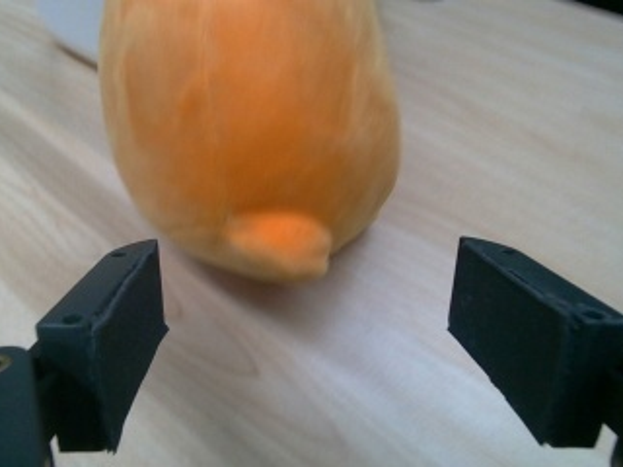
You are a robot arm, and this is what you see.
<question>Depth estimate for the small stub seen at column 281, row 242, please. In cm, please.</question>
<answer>12.1cm</answer>
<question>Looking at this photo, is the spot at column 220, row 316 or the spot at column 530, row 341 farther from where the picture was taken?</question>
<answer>The spot at column 220, row 316</answer>
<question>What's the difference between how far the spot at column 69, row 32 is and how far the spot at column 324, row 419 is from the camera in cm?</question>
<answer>9.4cm</answer>
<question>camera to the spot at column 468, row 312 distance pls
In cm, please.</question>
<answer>9.2cm</answer>
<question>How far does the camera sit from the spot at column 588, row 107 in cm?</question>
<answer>32.9cm</answer>
